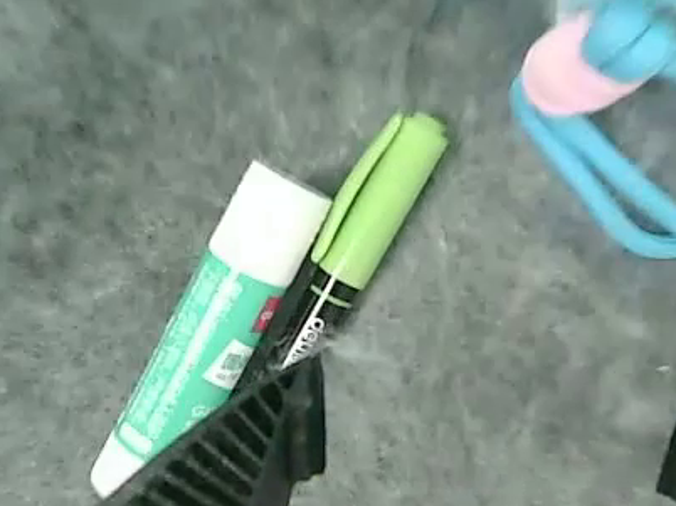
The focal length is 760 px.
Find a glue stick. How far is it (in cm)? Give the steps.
Pixel: (259, 244)
Opposite edges: (168, 323), (246, 363)
Size in pixels = sqrt((246 - 168)**2 + (363 - 323)**2) = 88 px
Physical size ~ 1.9 cm
Distance = focal length * physical size / size in pixels = 760 * 1.9 / 88 = 16.4 cm
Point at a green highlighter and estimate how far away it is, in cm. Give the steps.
Pixel: (379, 194)
Opposite edges: (325, 225), (382, 257)
Size in pixels = sqrt((382 - 325)**2 + (257 - 225)**2) = 65 px
Physical size ~ 1.5 cm
Distance = focal length * physical size / size in pixels = 760 * 1.5 / 65 = 17.5 cm
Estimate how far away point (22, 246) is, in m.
0.180
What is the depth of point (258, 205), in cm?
16.2
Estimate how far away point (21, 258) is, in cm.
18.0
